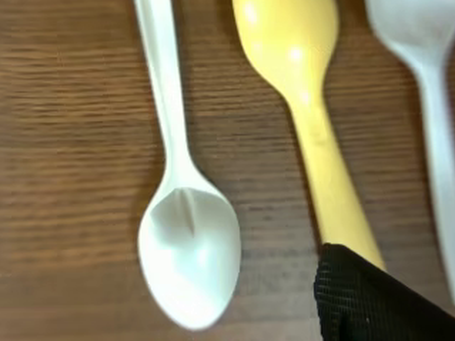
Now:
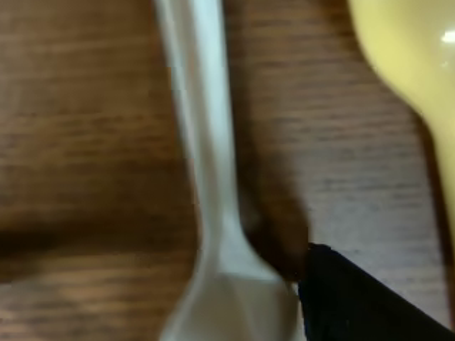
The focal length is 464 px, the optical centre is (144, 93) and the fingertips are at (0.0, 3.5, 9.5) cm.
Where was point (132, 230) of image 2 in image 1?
[121, 163]
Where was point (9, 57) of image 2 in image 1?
[54, 57]
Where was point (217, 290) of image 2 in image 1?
[174, 195]
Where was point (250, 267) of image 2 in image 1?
[193, 182]
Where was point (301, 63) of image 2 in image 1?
[217, 64]
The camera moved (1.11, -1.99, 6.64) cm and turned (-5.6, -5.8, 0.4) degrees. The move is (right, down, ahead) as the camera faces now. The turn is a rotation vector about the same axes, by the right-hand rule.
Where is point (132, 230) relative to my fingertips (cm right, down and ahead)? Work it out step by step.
In image 1: (121, 163)
Lens distortion: small
With the camera's turn undone = (121, 163) rotated by (5.6, 5.8, -0.4) degrees = (168, 117)
Parallax in y = 117 - 230 = -113 px
Pixels from centre = 117 - 93 = 24 px
Depth = (focal length * move down - pixels from centre * move ahead) / parallax = (464 * (-1.99) - 24 * 6.64) / (-113) = (-923.36 - 159.36) / (-113) = -1082.72 / (-113) = 9.6 cm
Right of the camera = (x - centre x) * depth / focal length = (132 - 144) * 9.6 / 464 = -0.2 cm
Down from the camera = (y - centre y) * depth / focal length = (230 - 93) * 9.6 / 464 = 2.8 cm
Offset = (right, down, depth) - fingertips = (-0.2, 2.8, 9.6) - (0.0, 3.5, 9.5) = (-0.2, -0.7, 0.1) cm
Would closing now pinch that exact spot? yes
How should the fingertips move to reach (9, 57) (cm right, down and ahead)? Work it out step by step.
In image 1: (54, 57)
Lens distortion: small
With the camera's turn undone = (54, 57) rotated by (5.6, 5.8, -0.4) degrees = (101, 12)
Parallax in x = 101 - 9 = 92 px
Pixels from centre = 101 - 144 = -43 px
Depth = (focal length * move right - pixels from centre * move ahead) / parallax = (464 * 1.11 - (-43) * 6.64) / 92 = (515.04 - (-285.52)) / 92 = 800.56 / 92 = 8.7 cm
Right of the camera = (x - centre x) * depth / focal length = (9 - 144) * 8.7 / 464 = -2.5 cm
Down from the camera = (y - centre y) * depth / focal length = (57 - 93) * 8.7 / 464 = -0.7 cm
Offset = (right, down, depth) - fingertips = (-2.5, -0.7, 8.7) - (0.0, 3.5, 9.5) = (-2.5, -4.2, -0.8) cm
Would closing now pinch that exact spot? no
